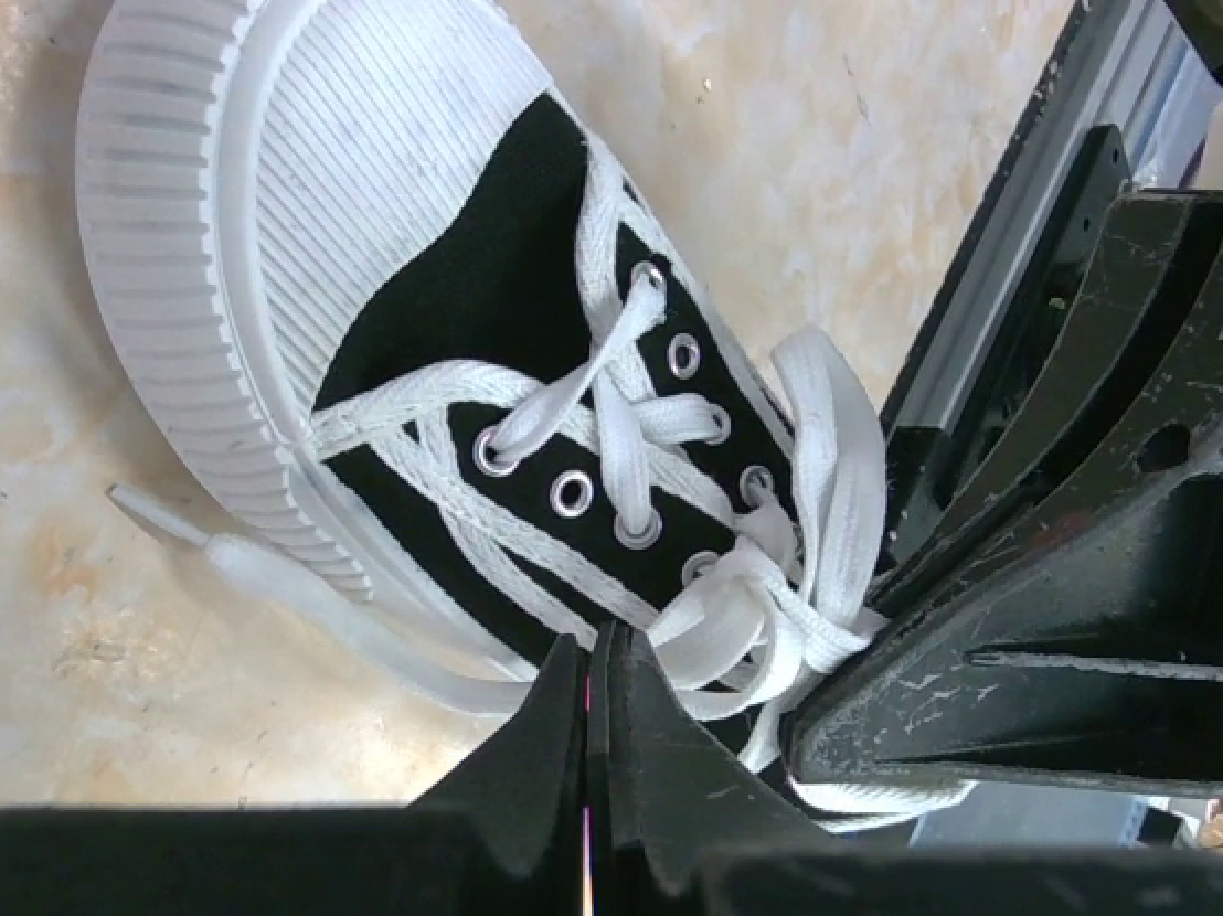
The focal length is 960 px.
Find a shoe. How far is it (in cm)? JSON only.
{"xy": [449, 385], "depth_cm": 15.8}
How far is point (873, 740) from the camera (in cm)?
17.0
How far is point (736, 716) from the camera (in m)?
0.187
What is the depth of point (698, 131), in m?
0.252
